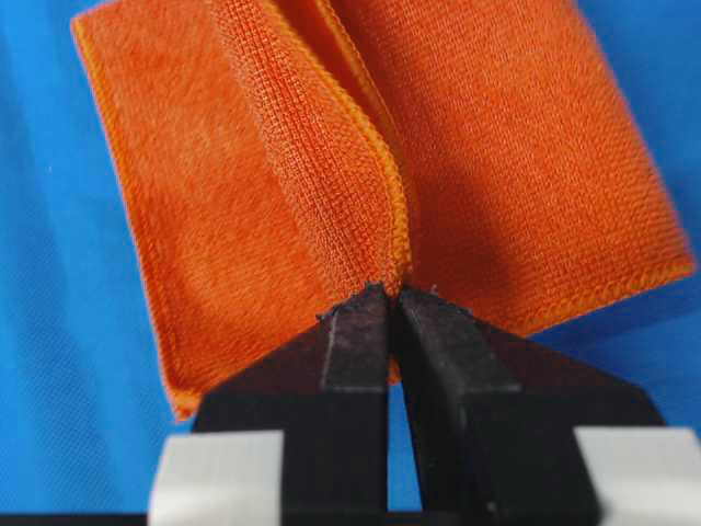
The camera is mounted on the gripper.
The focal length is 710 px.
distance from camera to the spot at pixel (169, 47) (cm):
20.4
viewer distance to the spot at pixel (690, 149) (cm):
19.4
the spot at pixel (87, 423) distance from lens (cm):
20.3
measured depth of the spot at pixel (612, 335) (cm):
18.6
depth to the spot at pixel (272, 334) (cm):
18.8
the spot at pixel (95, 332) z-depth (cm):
20.8
